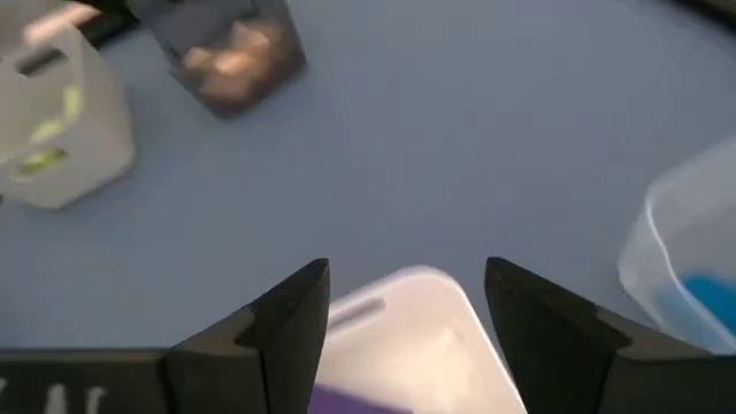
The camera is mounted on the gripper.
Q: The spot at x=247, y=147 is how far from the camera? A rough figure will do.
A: 38 cm.
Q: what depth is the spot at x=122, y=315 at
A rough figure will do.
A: 32 cm.
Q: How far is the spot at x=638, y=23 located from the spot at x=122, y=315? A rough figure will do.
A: 53 cm.
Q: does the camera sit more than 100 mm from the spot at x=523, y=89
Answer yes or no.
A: Yes.
